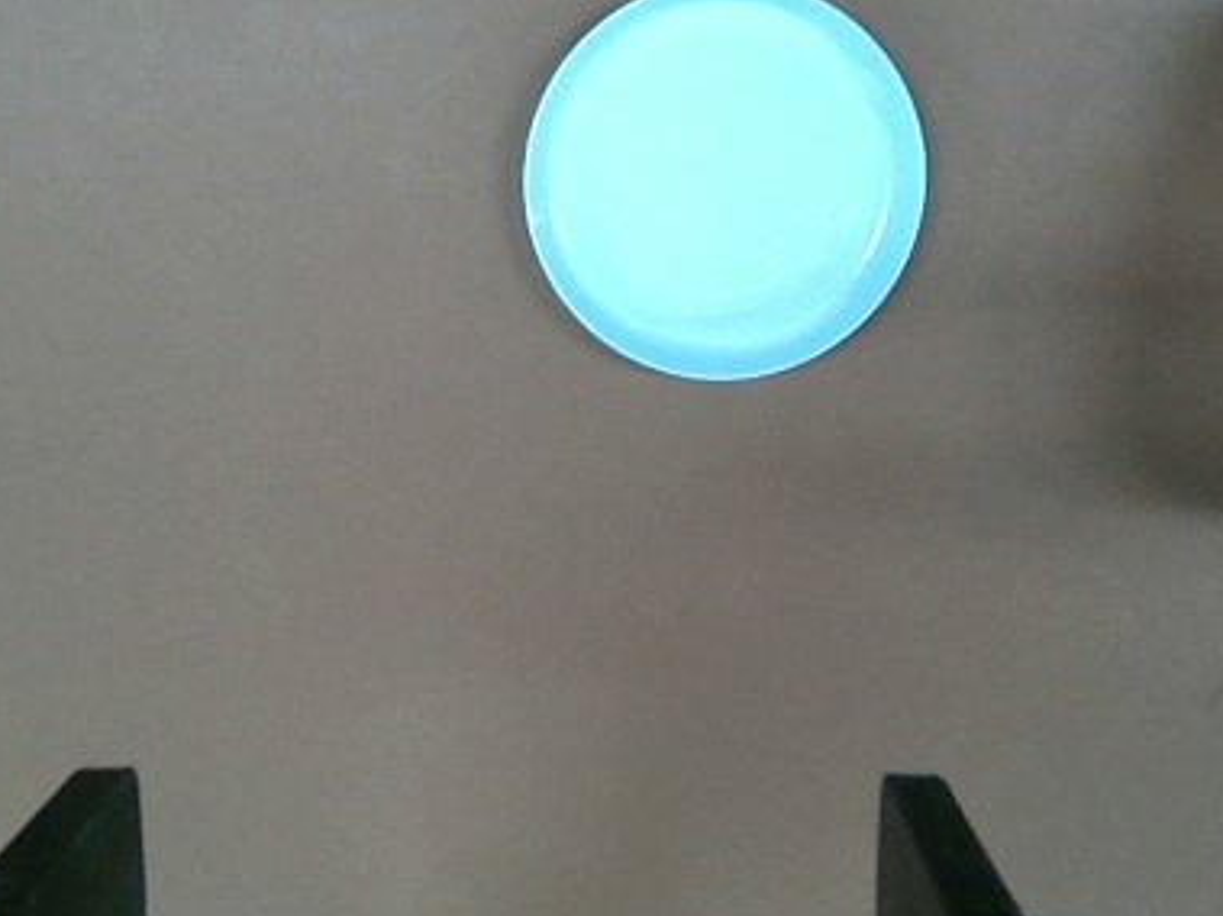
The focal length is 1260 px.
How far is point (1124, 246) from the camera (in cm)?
59.6
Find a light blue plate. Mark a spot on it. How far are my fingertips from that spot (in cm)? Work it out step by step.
Where the fingertips would meet: at (509, 844), depth ≈ 16.4 cm
Light blue plate: at (724, 188), depth ≈ 59.2 cm
Ahead = object depth - fingertip depth = 59.2 - 16.4 = 42.8 cm
Right of the fingertips ≈ 7.5 cm
Down from the fingertips ≈ -14.9 cm
Distance = sqrt(ahead^2 + right^2 + down^2) = sqrt(42.8^2 + 7.5^2 + (-14.9)^2) = 45.9 cm
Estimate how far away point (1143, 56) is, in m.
0.578
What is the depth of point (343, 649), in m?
0.654
